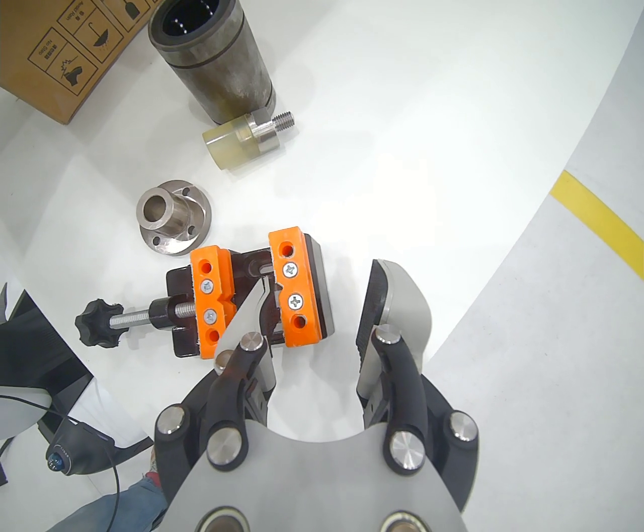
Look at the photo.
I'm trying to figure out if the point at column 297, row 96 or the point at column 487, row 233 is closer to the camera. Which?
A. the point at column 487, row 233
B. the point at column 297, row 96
A.
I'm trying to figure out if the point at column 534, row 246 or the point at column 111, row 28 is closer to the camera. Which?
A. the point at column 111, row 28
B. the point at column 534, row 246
A.
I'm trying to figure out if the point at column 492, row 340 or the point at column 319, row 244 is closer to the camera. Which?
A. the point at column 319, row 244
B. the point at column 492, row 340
A.
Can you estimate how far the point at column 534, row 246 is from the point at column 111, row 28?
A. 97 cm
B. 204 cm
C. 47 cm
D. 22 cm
A.
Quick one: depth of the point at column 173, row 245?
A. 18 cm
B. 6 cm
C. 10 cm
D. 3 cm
A.
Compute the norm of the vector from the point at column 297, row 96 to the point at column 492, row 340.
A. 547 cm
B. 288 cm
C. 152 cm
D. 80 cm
D.
